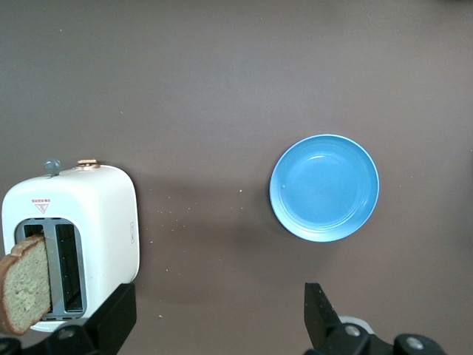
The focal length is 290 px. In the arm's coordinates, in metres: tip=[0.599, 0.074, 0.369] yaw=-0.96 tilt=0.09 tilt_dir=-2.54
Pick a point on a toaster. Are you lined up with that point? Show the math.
Toaster: pixel (83, 206)
Going straight down, the gripper lands at: (233, 177)
Error right in the image ≈ -0.196 m
Error up in the image ≈ -0.006 m
Image right, in the arm's axes = (cos(yaw), sin(yaw)) = (cos(-0.96), sin(-0.96)) = (0.574, -0.819)
Image up, in the arm's axes = (-sin(yaw), cos(yaw)) = (0.819, 0.574)
Move = error right × image right + error up × image up = -0.196 × (0.574, -0.819) + (-0.006) × (0.819, 0.574) = (-0.117, 0.157) m
Goal = tip + move = (0.599, 0.074) + (-0.117, 0.157) = (0.482, 0.231) m
Length of the move = √((-0.117)² + 0.157²) = 0.196 m
Lined up (within 0.02 m)? 0.196 ≥ 0.02, so no
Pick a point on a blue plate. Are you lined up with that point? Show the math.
Blue plate: pixel (324, 186)
Going straight down, the gripper lands at: (233, 177)
Error right in the image ≈ 0.169 m
Error up in the image ≈ -0.020 m
Image right, in the arm's axes = (cos(yaw), sin(yaw)) = (cos(-0.96), sin(-0.96)) = (0.574, -0.819)
Image up, in the arm's axes = (-sin(yaw), cos(yaw)) = (0.819, 0.574)
Move = error right × image right + error up × image up = 0.169 × (0.574, -0.819) + (-0.020) × (0.819, 0.574) = (0.081, -0.150) m
Goal = tip + move = (0.599, 0.074) + (0.081, -0.150) = (0.680, -0.076) m
Length of the move = √(0.081² + (-0.150)²) = 0.170 m
Lined up (within 0.02 m)? 0.170 ≥ 0.02, so no
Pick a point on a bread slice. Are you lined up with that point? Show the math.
Bread slice: pixel (25, 288)
Going straight down, the gripper lands at: (233, 177)
Error right in the image ≈ -0.258 m
Error up in the image ≈ -0.099 m
Image right, in the arm's axes = (cos(yaw), sin(yaw)) = (cos(-0.96), sin(-0.96)) = (0.574, -0.819)
Image up, in the arm's axes = (-sin(yaw), cos(yaw)) = (0.819, 0.574)
Move = error right × image right + error up × image up = -0.258 × (0.574, -0.819) + (-0.099) × (0.819, 0.574) = (-0.229, 0.154) m
Goal = tip + move = (0.599, 0.074) + (-0.229, 0.154) = (0.370, 0.228) m
Length of the move = √((-0.229)² + 0.154²) = 0.276 m
Lined up (within 0.02 m)? 0.276 ≥ 0.02, so no
